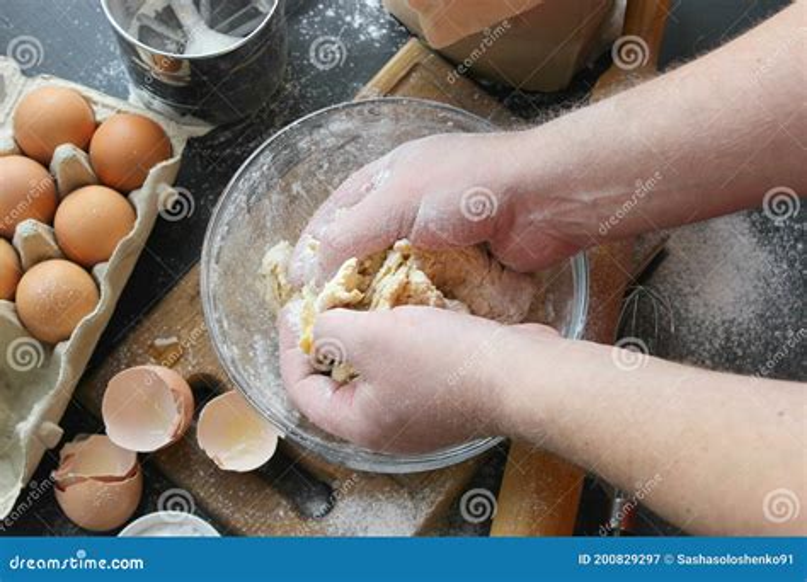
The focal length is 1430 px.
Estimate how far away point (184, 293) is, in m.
0.829
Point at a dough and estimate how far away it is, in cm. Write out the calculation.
Location: (400, 288)
Endpoints: (268, 291), (533, 281)
Span in pixels = √((533 − 268)² + (291 − 281)²) = 265 px
Physical span ≈ 13.9 cm
Depth = focal length × physical span ÷ span in pixels = 1430 × 13.9 ÷ 265 = 75.0 cm
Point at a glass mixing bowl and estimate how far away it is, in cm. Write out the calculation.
Location: (283, 218)
Endpoints: (317, 453), (337, 106)
Span in pixels = √((337 − 317)² + (453 − 106)²) = 348 px
Physical span ≈ 19.7 cm
Depth = focal length × physical span ÷ span in pixels = 1430 × 19.7 ÷ 348 = 81.0 cm
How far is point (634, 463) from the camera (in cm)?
62.9
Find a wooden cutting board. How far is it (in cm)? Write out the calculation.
Location: (291, 468)
Endpoints: (246, 530), (419, 45)
Span in pixels = √((419 − 246)² + (530 − 45)²) = 515 px
Physical span ≈ 29.3 cm
Depth = focal length × physical span ÷ span in pixels = 1430 × 29.3 ÷ 515 = 81.4 cm
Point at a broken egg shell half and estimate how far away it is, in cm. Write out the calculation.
Location: (97, 484)
Endpoints: (84, 439), (113, 528)
Span in pixels = √((113 − 84)² + (528 − 439)²) = 94 px
Physical span ≈ 5.2 cm
Depth = focal length × physical span ÷ span in pixels = 1430 × 5.2 ÷ 94 = 79.1 cm
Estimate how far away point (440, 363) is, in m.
0.672
